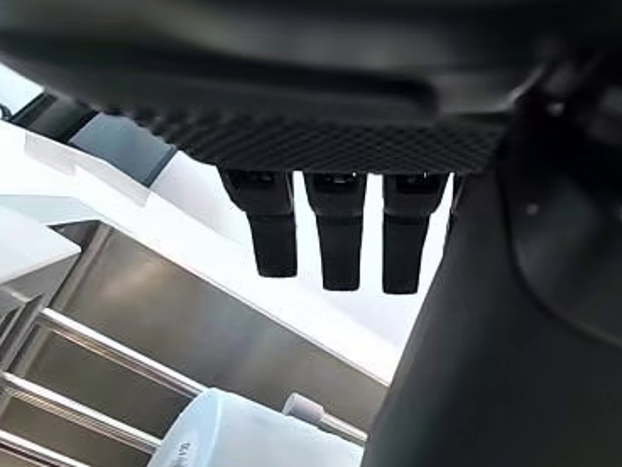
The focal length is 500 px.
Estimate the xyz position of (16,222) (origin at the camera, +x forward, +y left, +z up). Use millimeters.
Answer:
(189, 100, 2)

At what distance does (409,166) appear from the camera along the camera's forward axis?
79 millimetres

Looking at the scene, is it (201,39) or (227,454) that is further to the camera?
(227,454)

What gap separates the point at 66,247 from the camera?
0.201 meters

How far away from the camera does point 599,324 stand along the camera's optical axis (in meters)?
0.047

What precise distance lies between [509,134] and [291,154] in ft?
0.119

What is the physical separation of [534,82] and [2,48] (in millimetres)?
50

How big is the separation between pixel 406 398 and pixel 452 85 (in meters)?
0.039

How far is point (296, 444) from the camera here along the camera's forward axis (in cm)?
12.6

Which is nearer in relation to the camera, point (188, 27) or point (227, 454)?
point (188, 27)

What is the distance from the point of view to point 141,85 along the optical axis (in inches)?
2.18

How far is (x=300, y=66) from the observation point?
0.167 feet

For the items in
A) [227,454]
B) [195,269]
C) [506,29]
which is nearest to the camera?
[506,29]

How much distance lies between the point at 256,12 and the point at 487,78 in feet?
0.071

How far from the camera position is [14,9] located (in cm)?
5.0

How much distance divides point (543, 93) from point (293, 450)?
0.104 meters

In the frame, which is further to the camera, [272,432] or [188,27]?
[272,432]

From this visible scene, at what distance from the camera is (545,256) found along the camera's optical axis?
48 millimetres

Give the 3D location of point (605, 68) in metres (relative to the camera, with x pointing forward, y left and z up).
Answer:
(0.046, -0.027, 0.015)

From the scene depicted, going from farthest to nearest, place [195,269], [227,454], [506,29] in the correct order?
[195,269] > [227,454] > [506,29]

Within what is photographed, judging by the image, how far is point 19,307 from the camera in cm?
17.5

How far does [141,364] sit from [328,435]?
0.222m

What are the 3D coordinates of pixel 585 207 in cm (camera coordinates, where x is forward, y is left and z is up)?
(4.7, -2.6, 0.3)
